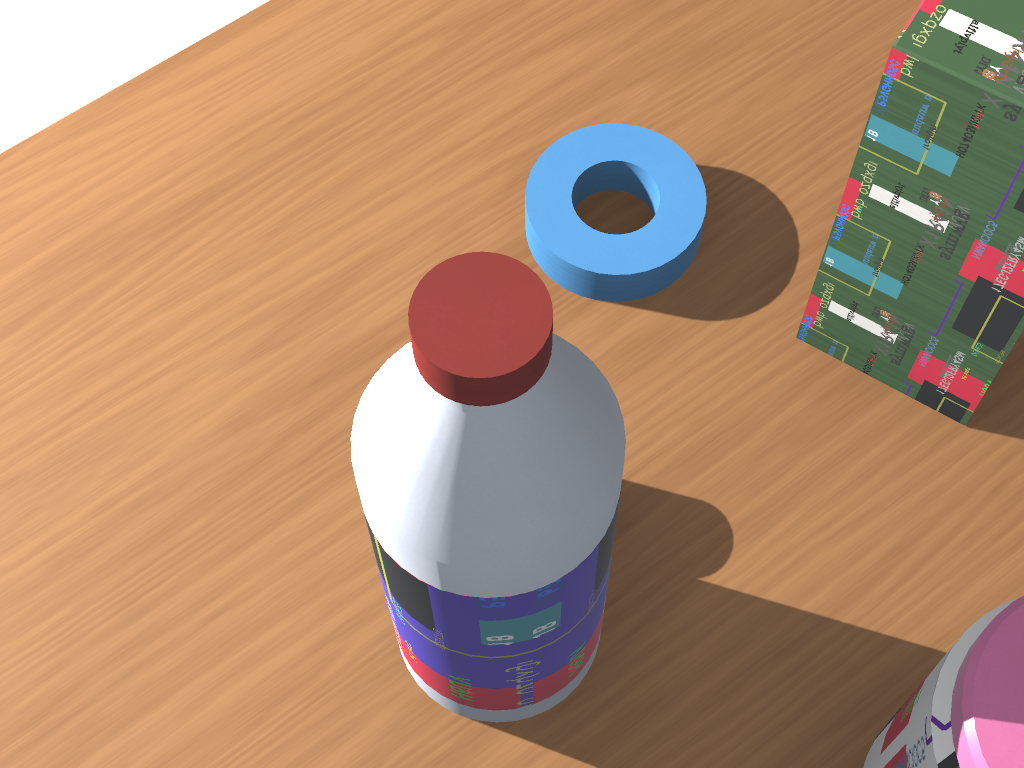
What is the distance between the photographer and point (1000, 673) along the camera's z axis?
363 mm

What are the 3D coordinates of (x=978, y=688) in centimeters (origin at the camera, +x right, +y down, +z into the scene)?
(11.2, 7.3, 36.1)

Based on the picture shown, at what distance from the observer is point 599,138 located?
557 millimetres

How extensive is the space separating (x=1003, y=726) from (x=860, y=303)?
17.9cm

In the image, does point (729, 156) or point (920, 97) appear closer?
point (920, 97)

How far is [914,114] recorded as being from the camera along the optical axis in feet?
1.353

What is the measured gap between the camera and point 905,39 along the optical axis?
39.7 centimetres

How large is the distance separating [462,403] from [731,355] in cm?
23.9

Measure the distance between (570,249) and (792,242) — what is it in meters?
0.086

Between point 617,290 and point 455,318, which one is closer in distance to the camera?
point 455,318

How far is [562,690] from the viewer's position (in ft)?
1.545

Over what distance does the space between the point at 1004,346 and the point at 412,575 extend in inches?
8.43

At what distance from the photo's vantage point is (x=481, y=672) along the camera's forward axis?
1.408ft

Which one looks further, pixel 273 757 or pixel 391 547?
pixel 273 757

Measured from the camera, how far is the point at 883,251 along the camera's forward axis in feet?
1.541

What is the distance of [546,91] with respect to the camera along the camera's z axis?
23.27 inches

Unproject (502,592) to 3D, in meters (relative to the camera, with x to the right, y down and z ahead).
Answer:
(-0.002, 0.051, 0.367)
